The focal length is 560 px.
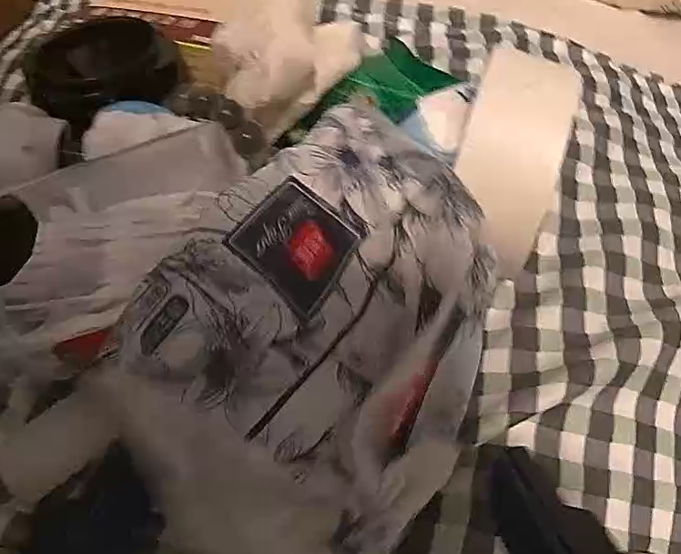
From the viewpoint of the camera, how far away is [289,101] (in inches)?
7.78

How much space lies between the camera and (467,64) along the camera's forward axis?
0.881 feet

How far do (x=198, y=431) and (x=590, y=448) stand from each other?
0.431 ft

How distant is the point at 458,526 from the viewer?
152 mm

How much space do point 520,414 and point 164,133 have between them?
15.1cm

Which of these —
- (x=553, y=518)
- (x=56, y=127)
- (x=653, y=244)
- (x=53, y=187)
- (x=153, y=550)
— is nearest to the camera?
(x=553, y=518)

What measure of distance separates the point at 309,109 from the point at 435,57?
0.103 m

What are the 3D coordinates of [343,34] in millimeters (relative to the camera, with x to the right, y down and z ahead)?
(2, -98, 213)

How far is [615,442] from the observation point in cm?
17.1

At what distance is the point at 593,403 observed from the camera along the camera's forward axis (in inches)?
6.95

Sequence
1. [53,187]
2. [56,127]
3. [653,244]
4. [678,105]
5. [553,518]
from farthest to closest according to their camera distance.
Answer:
[678,105] → [653,244] → [56,127] → [53,187] → [553,518]

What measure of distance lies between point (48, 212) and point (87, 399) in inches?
2.35

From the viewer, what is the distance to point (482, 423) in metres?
0.167

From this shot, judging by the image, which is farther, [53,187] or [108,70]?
[108,70]

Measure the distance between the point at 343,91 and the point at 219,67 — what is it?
0.050 m

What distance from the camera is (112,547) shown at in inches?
3.25

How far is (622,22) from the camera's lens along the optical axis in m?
0.360

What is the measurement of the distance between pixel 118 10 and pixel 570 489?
11.46 inches

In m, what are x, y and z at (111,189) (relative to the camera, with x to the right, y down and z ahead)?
(-0.071, -0.028, 0.164)

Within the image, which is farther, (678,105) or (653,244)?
(678,105)

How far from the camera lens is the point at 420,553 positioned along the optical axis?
14.6 cm

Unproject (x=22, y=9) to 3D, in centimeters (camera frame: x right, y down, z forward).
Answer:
(-20.0, -17.3, 28.7)

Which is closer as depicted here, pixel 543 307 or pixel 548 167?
pixel 548 167
